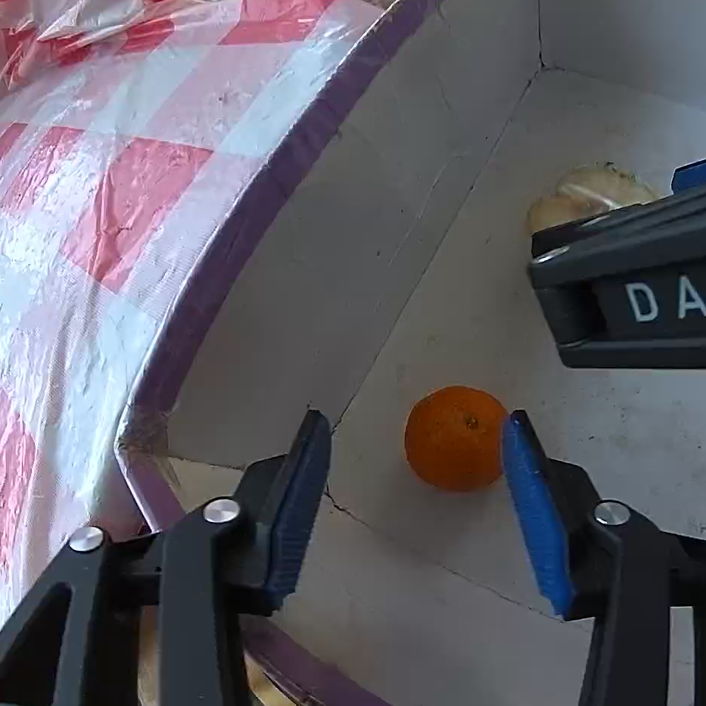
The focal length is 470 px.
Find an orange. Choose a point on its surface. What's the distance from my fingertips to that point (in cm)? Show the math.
Where the fingertips would meet: pixel (412, 430), depth ~ 13.1 cm
Orange: pixel (454, 430), depth ~ 16.4 cm
Ahead = object depth - fingertip depth = 16.4 - 13.1 = 3.3 cm
Right of the fingertips ~ 1.5 cm
Down from the fingertips ~ 0.9 cm
Distance = sqrt(ahead**2 + right**2 + down**2) = sqrt(3.3**2 + 1.5**2 + 0.9**2) = 3.7 cm
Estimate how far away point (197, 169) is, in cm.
13.6
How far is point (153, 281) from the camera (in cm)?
12.0
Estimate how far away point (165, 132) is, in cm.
15.1
